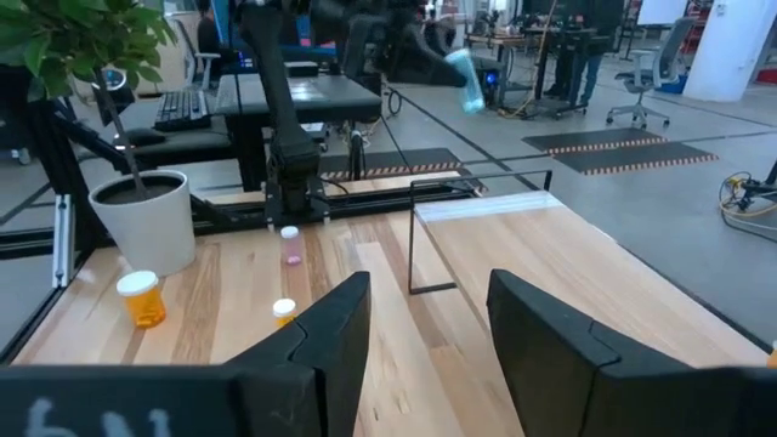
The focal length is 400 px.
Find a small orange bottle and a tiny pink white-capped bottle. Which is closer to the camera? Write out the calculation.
Small orange bottle: pixel (139, 289), depth ≈ 49.8 cm
Tiny pink white-capped bottle: pixel (289, 232), depth ≈ 63.6 cm
Depths: 49.8 < 63.6
Closer to the camera: small orange bottle
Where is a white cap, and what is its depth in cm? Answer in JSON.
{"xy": [284, 305], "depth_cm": 47.6}
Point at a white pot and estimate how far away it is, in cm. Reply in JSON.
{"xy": [149, 226], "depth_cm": 57.4}
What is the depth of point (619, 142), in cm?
402.5
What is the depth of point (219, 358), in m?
0.48
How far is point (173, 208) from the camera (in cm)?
59.0
